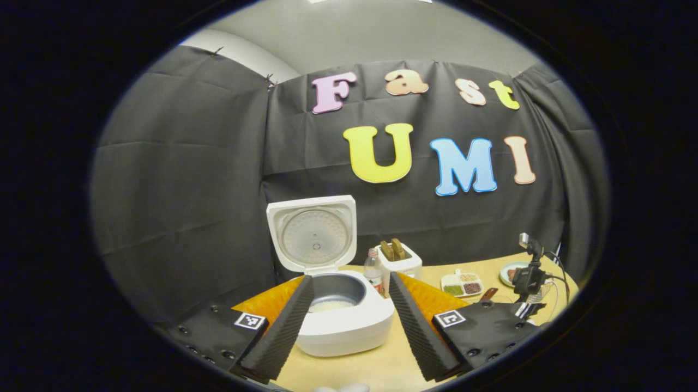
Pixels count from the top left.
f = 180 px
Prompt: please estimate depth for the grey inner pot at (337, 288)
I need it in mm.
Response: The grey inner pot at (337, 288) sits about 522 mm away.

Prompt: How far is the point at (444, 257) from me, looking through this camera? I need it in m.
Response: That's 0.798 m.

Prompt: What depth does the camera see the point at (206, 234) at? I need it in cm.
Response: It's 57.9 cm away.

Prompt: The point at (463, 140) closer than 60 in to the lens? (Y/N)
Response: Y

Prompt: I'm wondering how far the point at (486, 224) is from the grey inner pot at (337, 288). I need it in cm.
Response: Around 82.1 cm, point to point.

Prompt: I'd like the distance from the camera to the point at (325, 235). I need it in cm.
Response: Around 51.6 cm.

